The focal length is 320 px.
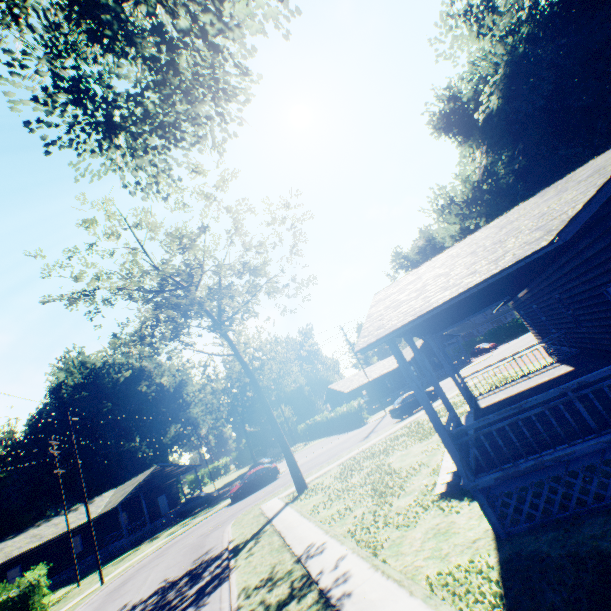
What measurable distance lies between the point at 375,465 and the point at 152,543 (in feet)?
80.8

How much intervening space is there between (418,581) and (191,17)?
2148 centimetres

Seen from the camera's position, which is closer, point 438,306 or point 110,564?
point 438,306

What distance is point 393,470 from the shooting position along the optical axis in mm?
14054

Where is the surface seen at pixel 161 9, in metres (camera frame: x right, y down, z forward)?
(-7.09, -14.64, 15.69)

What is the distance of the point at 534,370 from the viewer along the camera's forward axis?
1435 cm

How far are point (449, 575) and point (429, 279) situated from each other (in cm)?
667

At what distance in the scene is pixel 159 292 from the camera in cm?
1887

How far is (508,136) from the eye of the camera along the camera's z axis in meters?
18.8

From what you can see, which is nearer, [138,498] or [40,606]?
[40,606]

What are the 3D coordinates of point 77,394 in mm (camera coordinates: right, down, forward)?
(-35094, 13684, 50296)

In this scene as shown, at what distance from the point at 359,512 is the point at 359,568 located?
402cm

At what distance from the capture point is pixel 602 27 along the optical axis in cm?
1712

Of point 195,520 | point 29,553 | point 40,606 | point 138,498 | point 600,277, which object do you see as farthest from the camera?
point 138,498

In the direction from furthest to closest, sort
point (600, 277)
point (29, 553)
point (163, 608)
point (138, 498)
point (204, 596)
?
point (138, 498) > point (29, 553) > point (163, 608) > point (204, 596) > point (600, 277)

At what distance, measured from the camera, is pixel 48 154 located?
13.1 meters

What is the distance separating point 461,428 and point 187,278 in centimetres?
1554

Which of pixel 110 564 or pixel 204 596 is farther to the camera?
pixel 110 564

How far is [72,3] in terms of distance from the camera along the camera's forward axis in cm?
1243

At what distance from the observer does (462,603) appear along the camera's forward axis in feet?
17.2

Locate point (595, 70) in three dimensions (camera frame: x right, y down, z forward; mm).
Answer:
(13982, -11322, 14945)

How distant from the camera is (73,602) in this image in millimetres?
20854

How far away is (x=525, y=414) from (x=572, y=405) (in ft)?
10.3
